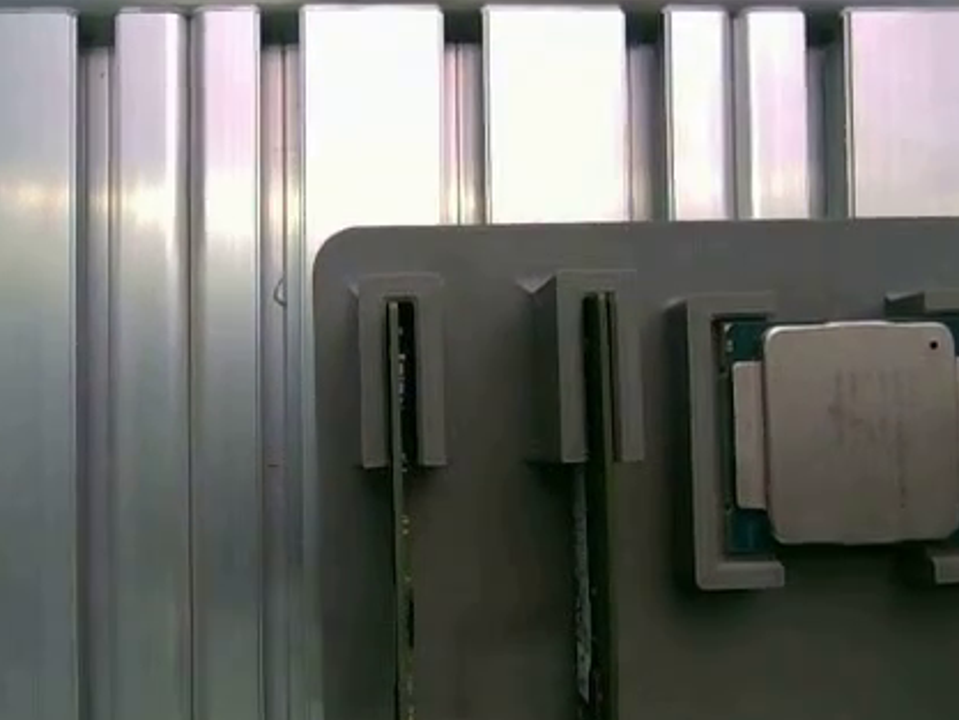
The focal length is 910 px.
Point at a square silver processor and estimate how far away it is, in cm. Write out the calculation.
Position in the image: (858, 394)
Edge pixels: (862, 323), (862, 544)
Span in the image = 544 - 323 = 221 px
Real span ≈ 4.3 cm
Distance from the camera = focal length · real span / span in the image = 910 · 4.3 / 221 = 17.7 cm
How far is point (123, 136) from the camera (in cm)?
19.5
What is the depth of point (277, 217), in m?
0.196
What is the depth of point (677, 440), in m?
0.184
